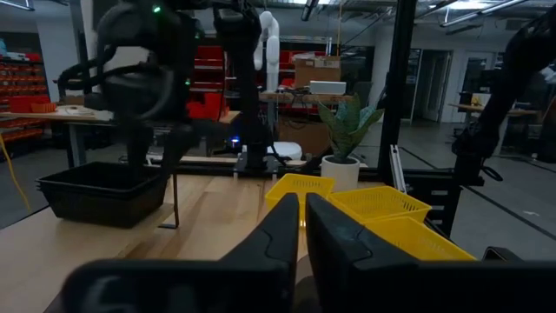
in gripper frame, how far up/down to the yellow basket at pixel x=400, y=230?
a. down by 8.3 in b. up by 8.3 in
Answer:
a
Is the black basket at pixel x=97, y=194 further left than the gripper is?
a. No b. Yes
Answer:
b
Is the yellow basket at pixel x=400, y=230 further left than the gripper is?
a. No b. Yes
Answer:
a
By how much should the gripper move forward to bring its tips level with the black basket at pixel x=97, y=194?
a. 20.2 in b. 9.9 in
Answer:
b
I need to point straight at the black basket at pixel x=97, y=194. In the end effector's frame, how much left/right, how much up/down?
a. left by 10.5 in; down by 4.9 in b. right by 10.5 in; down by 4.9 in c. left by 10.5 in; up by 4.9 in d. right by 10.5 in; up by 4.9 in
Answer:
a
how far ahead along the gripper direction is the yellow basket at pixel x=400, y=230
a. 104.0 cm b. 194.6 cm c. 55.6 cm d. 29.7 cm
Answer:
d
